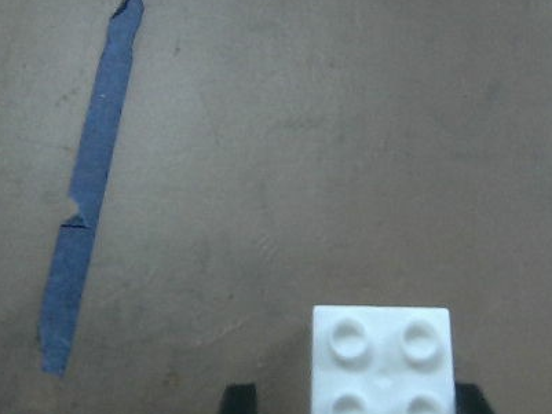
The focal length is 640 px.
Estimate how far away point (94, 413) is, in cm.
15.6
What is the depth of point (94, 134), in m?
0.186
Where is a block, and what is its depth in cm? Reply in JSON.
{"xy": [381, 369], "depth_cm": 14.1}
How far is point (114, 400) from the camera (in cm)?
15.7
